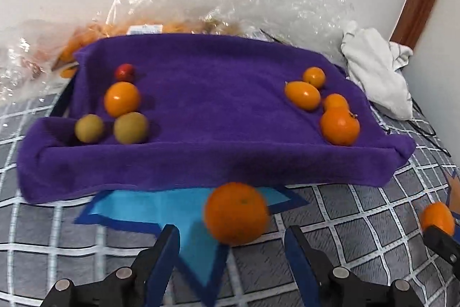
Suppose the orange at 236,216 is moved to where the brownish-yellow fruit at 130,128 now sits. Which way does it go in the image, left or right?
left
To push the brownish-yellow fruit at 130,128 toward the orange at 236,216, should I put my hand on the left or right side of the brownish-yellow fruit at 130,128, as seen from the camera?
left
